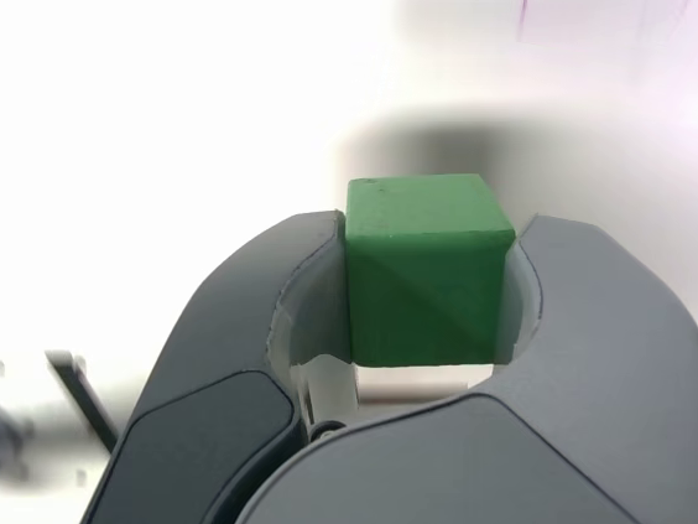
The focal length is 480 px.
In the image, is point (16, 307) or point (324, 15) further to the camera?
point (16, 307)

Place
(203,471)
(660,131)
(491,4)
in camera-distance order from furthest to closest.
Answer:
(660,131), (491,4), (203,471)

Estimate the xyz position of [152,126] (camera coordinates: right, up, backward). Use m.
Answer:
(-0.096, 0.066, -0.235)

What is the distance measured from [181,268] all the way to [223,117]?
9.8 cm

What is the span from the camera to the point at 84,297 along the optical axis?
0.301 meters

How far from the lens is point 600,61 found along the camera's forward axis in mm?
204

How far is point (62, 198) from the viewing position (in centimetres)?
26.2

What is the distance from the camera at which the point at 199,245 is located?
10.72 inches

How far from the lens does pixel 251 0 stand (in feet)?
0.659

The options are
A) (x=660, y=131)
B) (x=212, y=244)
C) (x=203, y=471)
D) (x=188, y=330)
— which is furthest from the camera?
(x=212, y=244)

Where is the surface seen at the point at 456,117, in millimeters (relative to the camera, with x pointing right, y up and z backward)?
(49, 67, -222)

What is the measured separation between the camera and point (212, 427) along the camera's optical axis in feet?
0.221

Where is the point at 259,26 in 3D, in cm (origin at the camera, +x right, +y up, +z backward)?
(-3.9, 10.1, -20.6)

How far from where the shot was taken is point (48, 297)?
0.996ft

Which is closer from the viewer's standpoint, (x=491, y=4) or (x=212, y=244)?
(x=491, y=4)

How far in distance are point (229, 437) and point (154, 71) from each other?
0.204 m

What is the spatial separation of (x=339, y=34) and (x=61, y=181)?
0.168m

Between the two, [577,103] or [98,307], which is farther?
[98,307]

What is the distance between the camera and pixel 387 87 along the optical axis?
0.216 m

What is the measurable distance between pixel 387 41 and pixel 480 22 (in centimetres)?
3.9

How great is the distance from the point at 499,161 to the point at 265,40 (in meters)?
0.121

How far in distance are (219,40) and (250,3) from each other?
0.021m

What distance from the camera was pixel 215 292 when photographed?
91 mm
